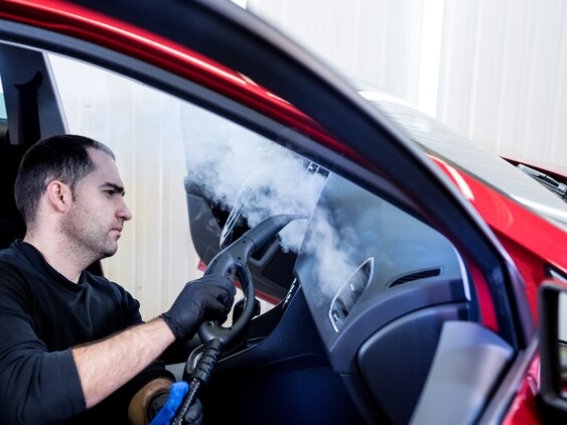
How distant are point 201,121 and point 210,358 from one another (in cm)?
115

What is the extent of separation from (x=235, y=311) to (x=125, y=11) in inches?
40.9

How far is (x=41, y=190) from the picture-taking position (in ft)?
4.77

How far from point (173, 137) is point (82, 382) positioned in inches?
65.0

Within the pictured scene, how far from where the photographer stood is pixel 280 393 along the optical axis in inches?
51.6

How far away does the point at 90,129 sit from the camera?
2508 mm

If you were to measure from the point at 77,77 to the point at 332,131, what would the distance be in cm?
212

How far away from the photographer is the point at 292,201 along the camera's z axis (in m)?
1.66

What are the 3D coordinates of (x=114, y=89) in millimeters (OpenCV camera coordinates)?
(-808, -589, 2596)

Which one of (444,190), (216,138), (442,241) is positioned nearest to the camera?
(444,190)

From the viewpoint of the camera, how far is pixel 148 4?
428 millimetres

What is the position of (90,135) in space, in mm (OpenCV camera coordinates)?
(-887, -353, 2491)

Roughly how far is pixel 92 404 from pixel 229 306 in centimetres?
37

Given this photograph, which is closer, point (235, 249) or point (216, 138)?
point (235, 249)

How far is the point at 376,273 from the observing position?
101 centimetres

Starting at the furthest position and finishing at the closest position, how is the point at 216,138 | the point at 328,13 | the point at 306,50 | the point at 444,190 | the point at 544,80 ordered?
the point at 544,80, the point at 328,13, the point at 216,138, the point at 444,190, the point at 306,50

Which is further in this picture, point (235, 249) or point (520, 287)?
point (235, 249)

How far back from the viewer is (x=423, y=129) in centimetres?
115

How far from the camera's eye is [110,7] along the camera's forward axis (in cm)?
43

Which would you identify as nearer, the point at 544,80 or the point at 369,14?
the point at 369,14

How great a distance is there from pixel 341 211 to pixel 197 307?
0.41m

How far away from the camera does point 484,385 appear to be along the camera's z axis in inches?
26.6

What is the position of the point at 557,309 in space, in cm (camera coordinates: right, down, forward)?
(31, 11, 62)
